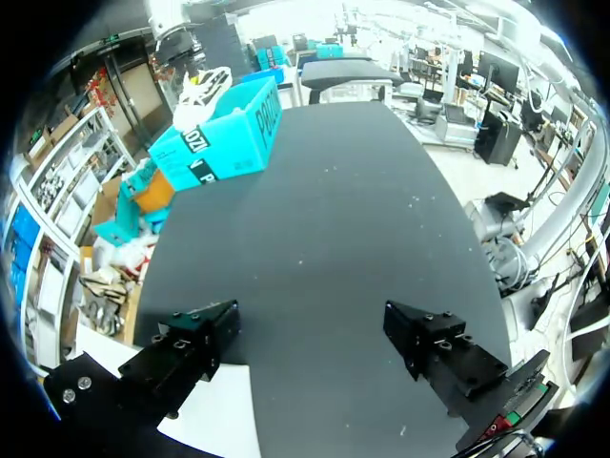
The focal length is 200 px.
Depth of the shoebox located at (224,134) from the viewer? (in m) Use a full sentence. From the viewpoint of this photo, the shoebox located at (224,134) is 0.357 meters away.
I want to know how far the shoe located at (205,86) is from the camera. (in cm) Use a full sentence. The shoe located at (205,86) has a depth from the camera of 33.7 centimeters.
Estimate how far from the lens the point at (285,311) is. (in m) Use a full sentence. Looking through the camera, the point at (285,311) is about 0.265 meters away.
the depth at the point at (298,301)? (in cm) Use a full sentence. The camera sees the point at (298,301) at a depth of 27.1 centimeters.
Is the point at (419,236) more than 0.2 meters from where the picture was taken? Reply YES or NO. YES
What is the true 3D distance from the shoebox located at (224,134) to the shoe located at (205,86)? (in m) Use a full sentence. The distance separating the shoebox located at (224,134) and the shoe located at (205,86) is roughly 0.164 meters.
